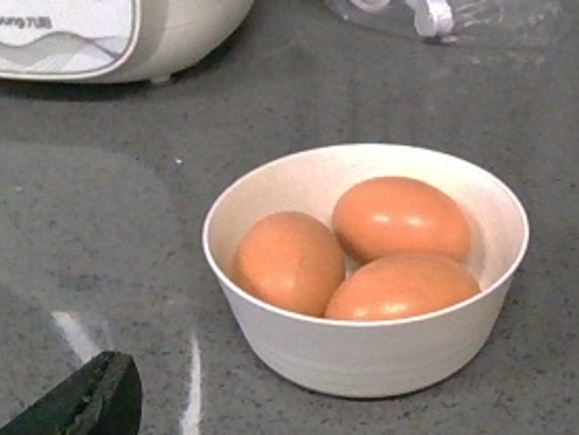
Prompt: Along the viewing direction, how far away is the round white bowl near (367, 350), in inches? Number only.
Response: 10.5

